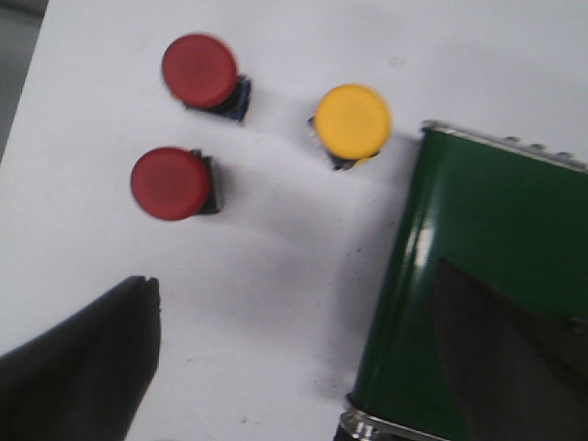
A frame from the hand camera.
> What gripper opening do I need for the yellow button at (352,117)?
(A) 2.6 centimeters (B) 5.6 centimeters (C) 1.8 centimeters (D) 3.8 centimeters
D
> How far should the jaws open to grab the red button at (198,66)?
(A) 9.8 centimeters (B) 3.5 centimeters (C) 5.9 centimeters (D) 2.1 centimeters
B
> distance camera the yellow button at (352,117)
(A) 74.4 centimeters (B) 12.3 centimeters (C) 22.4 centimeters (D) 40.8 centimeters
C
